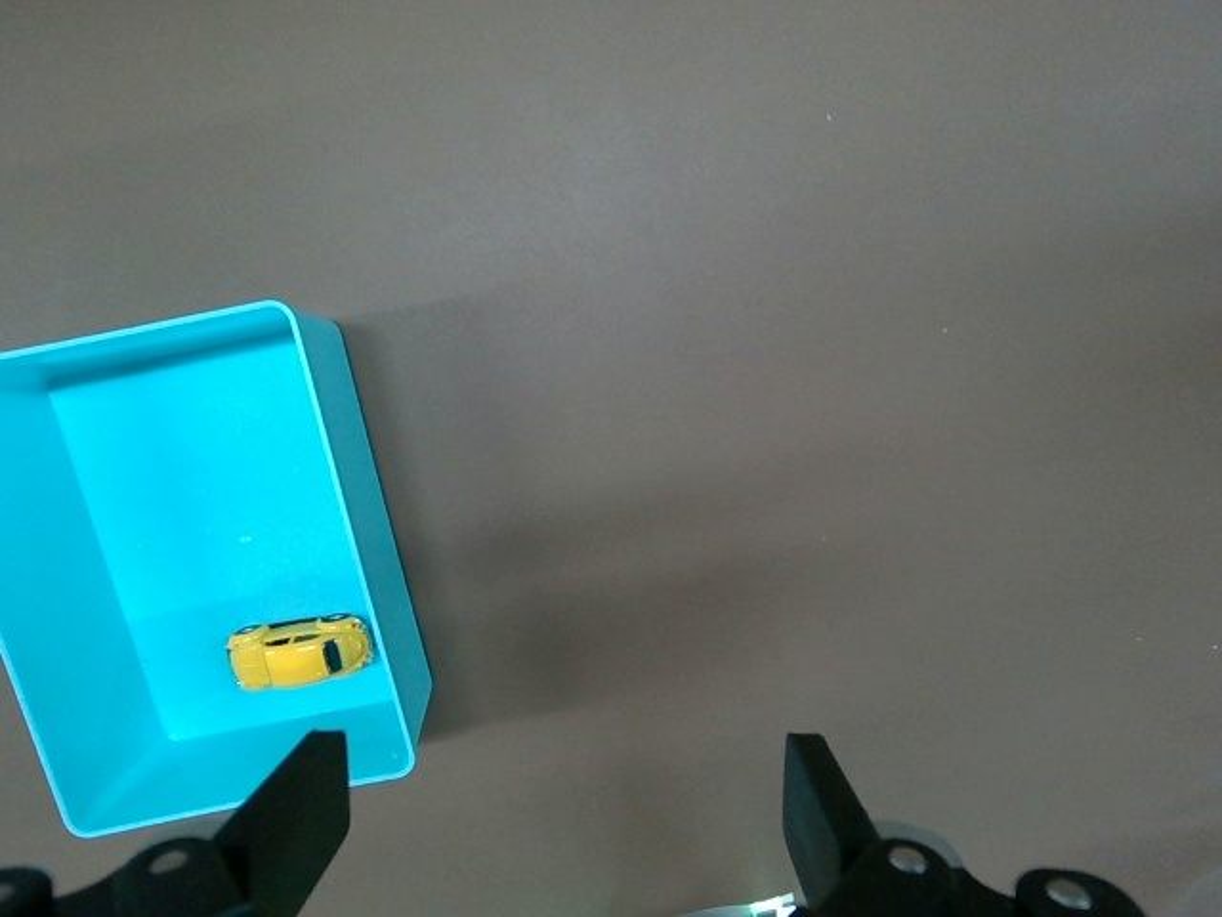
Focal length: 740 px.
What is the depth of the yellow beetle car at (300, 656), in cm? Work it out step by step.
Actual span ≈ 4.7 cm
Endpoints: (296, 621), (304, 684)
Span in the image = √((304 − 296)² + (684 − 621)²) = 64 px
Distance from the camera = focal length × actual span ÷ span in the image = 740 × 4.7 ÷ 64 = 54.3 cm
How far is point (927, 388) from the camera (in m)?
0.557
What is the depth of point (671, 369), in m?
0.550
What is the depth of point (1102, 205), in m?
0.537
